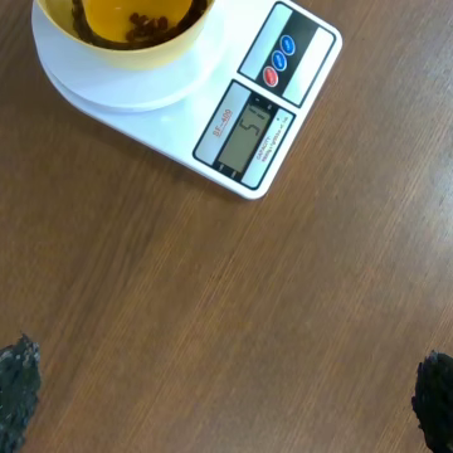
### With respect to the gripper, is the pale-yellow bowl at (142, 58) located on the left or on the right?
Left, I think.

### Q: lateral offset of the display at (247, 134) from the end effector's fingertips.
It comes to 1.0 cm to the right.

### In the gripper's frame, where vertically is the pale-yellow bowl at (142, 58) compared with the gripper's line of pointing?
Shift 5.5 cm up to line up.

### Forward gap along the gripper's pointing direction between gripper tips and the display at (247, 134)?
23.6 cm along the approach axis.

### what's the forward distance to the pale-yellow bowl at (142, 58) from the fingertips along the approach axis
20.4 cm more.

